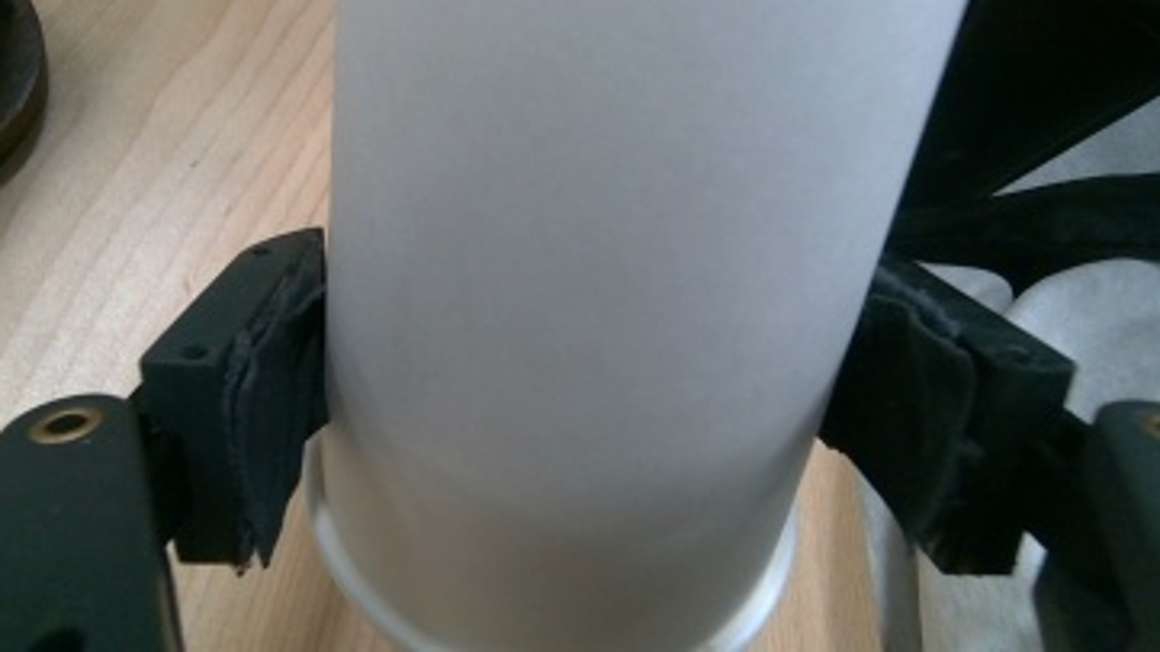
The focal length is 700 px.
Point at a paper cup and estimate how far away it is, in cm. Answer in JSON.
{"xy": [644, 52], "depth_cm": 5.5}
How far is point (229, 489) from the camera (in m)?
0.071
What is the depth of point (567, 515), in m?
0.075
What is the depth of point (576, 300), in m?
0.064
